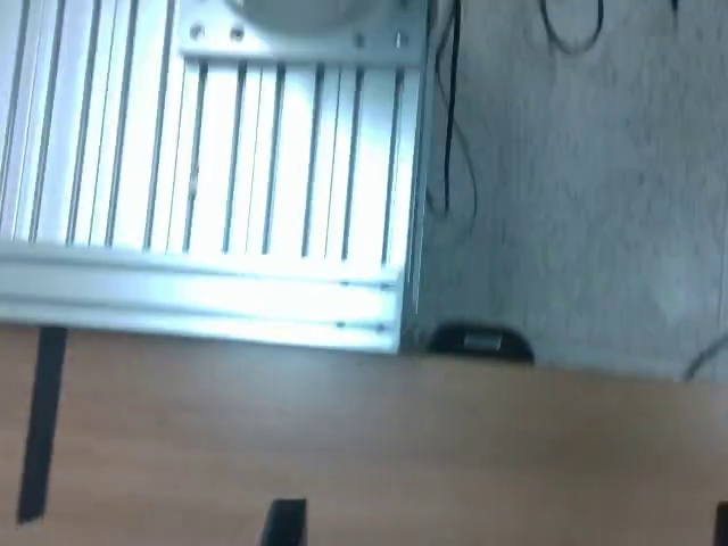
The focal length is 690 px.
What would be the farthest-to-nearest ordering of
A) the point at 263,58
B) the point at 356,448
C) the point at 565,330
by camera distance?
the point at 565,330, the point at 356,448, the point at 263,58

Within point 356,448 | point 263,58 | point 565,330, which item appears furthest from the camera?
point 565,330

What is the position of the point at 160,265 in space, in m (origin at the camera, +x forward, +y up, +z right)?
(0.516, 0.007, -0.149)

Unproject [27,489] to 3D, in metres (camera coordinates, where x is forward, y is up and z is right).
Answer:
(0.573, -0.175, -0.273)

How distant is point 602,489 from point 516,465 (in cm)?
6.5

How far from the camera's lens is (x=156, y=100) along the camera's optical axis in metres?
0.533

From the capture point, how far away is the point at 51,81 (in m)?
0.546

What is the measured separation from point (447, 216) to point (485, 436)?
2.606 feet

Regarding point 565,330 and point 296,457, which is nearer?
point 296,457

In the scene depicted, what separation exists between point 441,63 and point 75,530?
104.3 cm

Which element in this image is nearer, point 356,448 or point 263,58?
point 263,58

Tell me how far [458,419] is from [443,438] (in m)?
0.020

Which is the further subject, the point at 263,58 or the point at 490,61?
the point at 490,61

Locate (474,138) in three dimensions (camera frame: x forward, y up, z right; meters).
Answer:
(1.312, 0.258, 0.211)

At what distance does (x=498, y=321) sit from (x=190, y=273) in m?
0.848

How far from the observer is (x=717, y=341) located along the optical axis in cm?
123.3

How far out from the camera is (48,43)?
1.794 feet

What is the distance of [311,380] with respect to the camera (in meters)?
0.561

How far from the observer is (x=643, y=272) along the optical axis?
1256mm

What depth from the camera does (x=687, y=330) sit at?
1.239 metres

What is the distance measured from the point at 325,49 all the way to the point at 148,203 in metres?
0.174

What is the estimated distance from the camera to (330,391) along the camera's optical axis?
55.8cm

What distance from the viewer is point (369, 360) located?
558 millimetres
